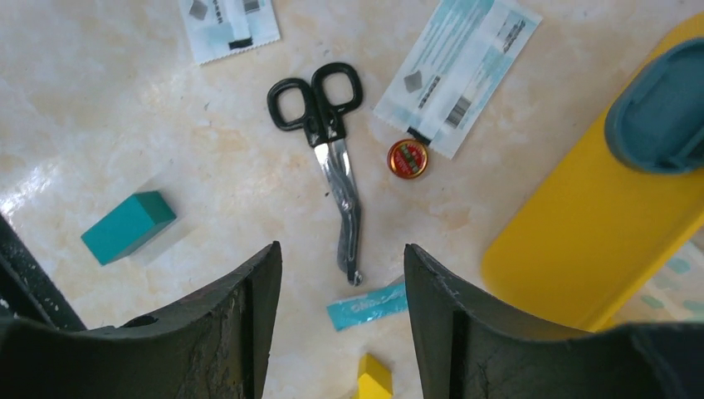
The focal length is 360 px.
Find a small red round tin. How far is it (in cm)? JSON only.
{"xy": [408, 158], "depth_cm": 23.0}
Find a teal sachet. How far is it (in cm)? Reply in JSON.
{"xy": [365, 306], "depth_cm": 24.6}
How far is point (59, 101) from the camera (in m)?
0.25
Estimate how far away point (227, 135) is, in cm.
24.3
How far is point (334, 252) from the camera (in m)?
0.25
